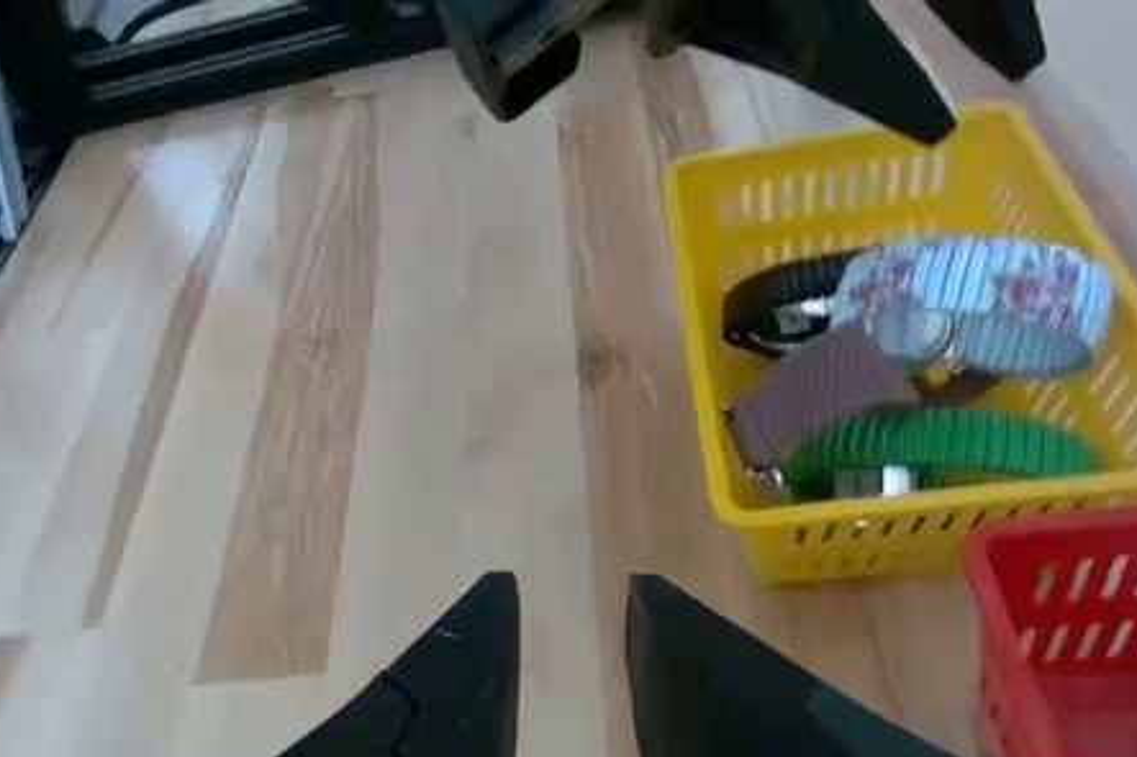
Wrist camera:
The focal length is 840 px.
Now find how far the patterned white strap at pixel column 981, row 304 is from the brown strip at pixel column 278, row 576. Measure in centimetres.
approx. 22.8 cm
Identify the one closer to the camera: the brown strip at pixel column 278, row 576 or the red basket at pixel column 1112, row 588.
the red basket
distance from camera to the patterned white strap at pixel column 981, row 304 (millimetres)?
approx. 201 mm
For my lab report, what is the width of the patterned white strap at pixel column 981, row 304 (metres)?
approx. 0.032 m
